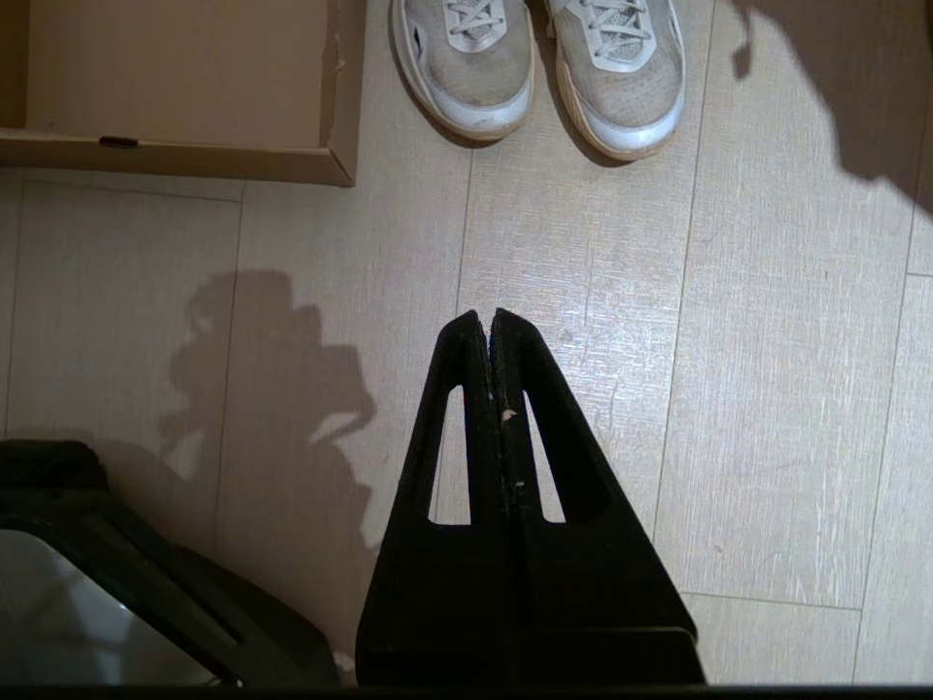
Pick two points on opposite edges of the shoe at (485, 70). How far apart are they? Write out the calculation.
True size ≈ 11.4 cm
Edge pixels: (402, 70), (534, 70)
Apparent size = 534 - 402 = 132 px
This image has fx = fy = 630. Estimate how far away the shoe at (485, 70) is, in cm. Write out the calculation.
Depth = focal length * true size / apparent size = 630 * 11.4 / 132 = 54.4 cm
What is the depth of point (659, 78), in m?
0.507
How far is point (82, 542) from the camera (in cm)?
34.4
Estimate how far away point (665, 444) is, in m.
0.581
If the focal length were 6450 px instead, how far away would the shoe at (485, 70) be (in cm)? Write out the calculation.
Depth = focal length * true size / apparent size = 6450 * 11.4 / 132 = 557.0 cm
